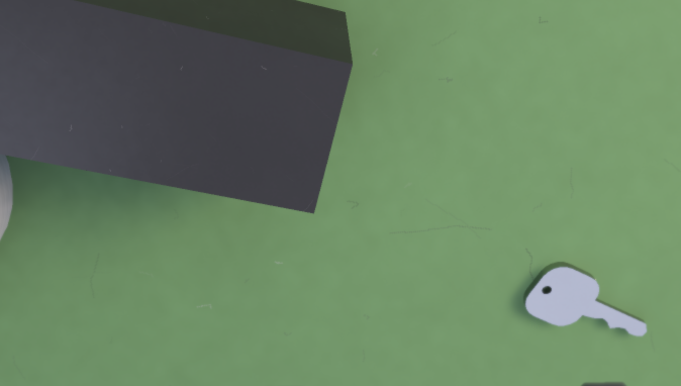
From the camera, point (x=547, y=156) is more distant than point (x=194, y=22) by 7 cm.
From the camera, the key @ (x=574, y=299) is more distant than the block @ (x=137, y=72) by 10 cm.
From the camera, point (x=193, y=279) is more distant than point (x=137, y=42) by 10 cm.
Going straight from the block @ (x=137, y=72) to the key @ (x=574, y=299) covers 19 cm.
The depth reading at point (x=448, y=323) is 29 cm.
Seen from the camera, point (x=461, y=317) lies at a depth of 28 cm.
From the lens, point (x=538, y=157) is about 25 cm away.
